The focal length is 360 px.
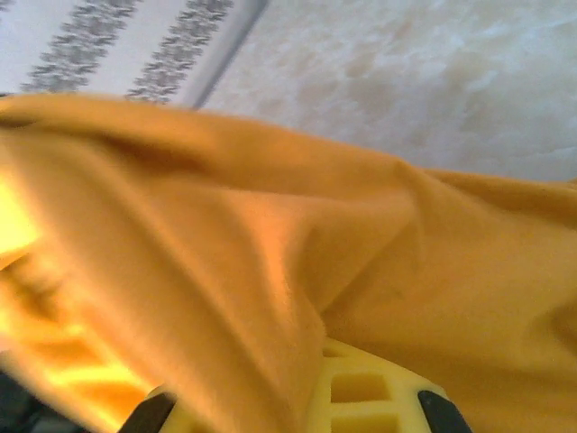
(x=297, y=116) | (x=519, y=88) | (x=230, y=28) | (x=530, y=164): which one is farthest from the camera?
(x=230, y=28)

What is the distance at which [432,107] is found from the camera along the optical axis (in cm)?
31.6

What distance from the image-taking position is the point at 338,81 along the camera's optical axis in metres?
0.42

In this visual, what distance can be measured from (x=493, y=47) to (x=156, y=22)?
23.12 inches

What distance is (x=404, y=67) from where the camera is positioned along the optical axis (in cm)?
36.1

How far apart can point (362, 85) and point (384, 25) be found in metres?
0.09

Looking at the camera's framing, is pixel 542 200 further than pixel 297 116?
No

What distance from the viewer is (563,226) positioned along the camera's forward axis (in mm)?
186

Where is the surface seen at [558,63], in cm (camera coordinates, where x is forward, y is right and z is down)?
(25.8, 19.9, -11.5)

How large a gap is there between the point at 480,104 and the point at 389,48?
149mm

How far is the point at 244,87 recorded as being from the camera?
1.925 ft

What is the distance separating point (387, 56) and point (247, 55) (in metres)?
0.33

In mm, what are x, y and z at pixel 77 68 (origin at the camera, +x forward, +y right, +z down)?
(603, -362, -262)

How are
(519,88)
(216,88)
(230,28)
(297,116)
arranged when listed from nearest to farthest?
(519,88) < (297,116) < (216,88) < (230,28)

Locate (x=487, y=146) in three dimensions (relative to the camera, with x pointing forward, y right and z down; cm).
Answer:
(26.6, 15.0, -5.6)

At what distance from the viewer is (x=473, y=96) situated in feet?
0.96

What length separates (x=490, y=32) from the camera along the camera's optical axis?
0.31 metres

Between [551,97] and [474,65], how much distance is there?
0.08 meters

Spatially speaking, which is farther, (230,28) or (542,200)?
(230,28)

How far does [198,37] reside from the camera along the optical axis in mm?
699

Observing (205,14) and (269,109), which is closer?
(269,109)

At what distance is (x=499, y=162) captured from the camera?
25.4 cm

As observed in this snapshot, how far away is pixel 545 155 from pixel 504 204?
3.01 inches
